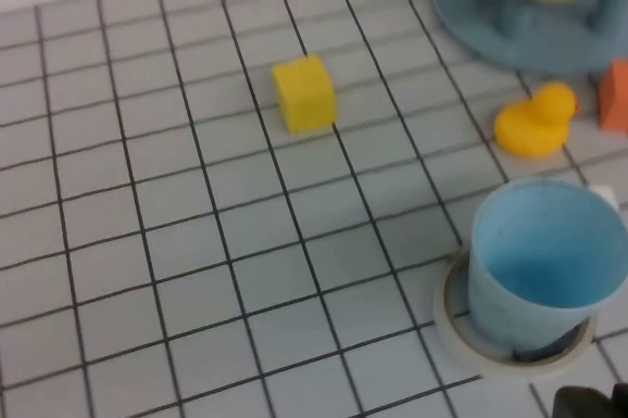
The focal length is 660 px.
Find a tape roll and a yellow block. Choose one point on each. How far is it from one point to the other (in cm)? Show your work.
Tape roll: at (467, 344), depth ≈ 38.9 cm
Yellow block: at (305, 92), depth ≈ 45.9 cm
Gap in the image plane ≈ 19.4 cm
Depth gap = 45.9 - 38.9 = 7.0 cm
Distance = sqrt(gap in the image plane^2 + depth gap^2) = sqrt(19.4^2 + 7.0^2) = 20.6 cm
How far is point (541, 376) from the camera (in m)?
0.380
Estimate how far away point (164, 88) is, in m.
0.509
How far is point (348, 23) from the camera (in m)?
0.550
